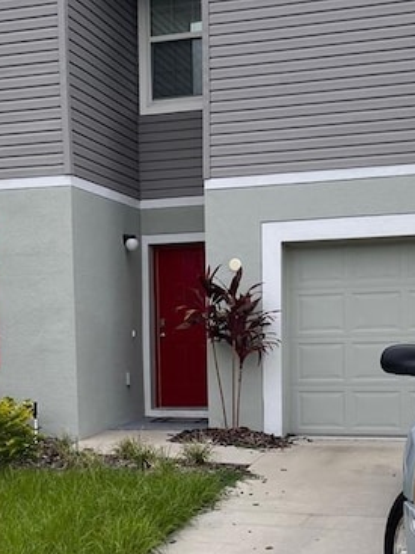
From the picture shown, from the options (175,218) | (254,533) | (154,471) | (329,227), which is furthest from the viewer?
(175,218)

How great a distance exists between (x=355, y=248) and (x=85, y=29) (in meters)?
3.68

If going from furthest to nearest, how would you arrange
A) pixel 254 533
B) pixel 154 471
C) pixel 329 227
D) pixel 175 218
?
pixel 175 218, pixel 329 227, pixel 154 471, pixel 254 533

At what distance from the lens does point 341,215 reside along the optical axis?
9.74 metres

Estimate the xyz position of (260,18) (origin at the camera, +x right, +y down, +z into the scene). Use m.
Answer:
(0.53, -2.60, 10.16)

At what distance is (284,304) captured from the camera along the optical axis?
9.94 m

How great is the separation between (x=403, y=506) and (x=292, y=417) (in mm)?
5851

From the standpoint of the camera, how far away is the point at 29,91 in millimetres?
10015

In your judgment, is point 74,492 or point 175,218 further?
point 175,218

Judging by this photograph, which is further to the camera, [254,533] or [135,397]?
[135,397]

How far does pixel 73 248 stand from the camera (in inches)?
384

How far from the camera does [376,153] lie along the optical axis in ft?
31.9

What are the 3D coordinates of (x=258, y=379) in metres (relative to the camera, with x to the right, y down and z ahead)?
(0.54, 1.07, 9.84)

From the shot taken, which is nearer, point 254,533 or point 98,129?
point 254,533

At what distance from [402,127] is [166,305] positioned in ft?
11.8

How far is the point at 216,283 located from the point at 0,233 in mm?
2313

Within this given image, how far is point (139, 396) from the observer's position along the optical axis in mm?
11452

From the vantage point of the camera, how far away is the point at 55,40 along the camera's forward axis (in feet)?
32.7

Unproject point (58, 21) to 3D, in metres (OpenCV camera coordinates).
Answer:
(-1.51, -2.53, 9.95)

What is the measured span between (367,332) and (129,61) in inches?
173

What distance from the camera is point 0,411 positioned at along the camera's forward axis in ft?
25.4

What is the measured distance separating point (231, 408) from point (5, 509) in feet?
13.5

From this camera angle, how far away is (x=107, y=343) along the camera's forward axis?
34.7 ft
